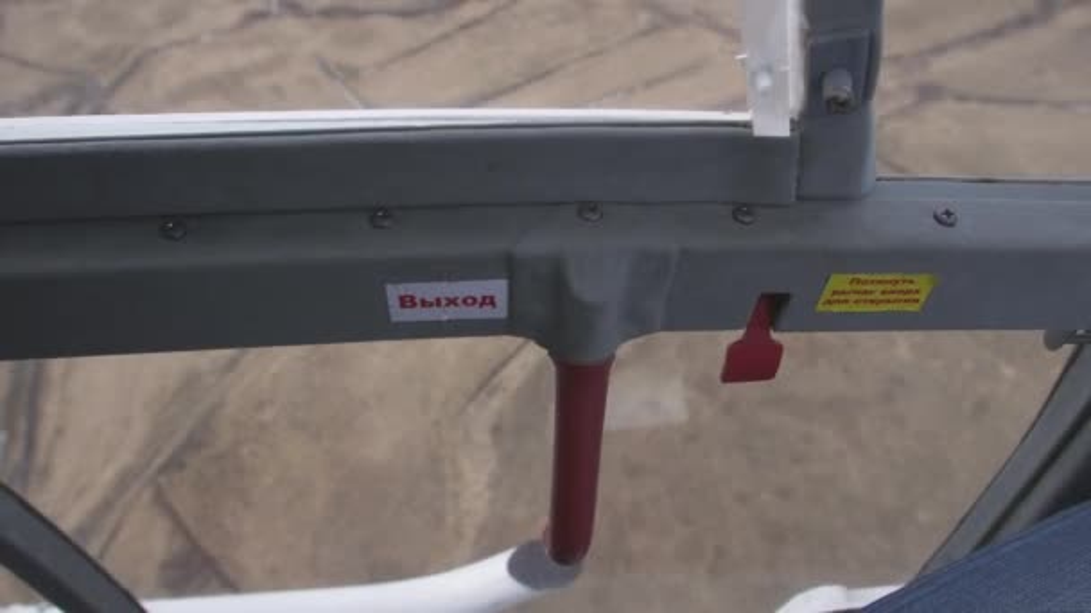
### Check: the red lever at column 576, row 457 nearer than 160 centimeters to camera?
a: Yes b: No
a

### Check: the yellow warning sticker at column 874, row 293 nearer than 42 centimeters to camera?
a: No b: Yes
a

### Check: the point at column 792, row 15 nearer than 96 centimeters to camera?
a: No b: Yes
b

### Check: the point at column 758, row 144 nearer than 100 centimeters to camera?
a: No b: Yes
b

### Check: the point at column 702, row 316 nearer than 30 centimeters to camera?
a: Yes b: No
b

